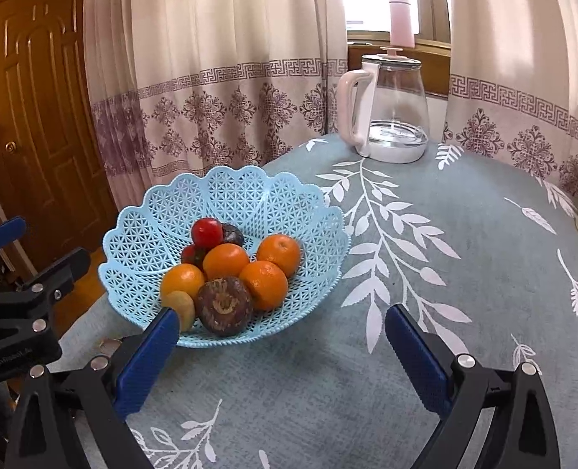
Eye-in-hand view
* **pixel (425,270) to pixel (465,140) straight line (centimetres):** 43.7
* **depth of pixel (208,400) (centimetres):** 14.8
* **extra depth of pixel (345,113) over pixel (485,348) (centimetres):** 22.3
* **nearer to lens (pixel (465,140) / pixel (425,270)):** pixel (425,270)
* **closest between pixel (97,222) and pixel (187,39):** pixel (187,39)
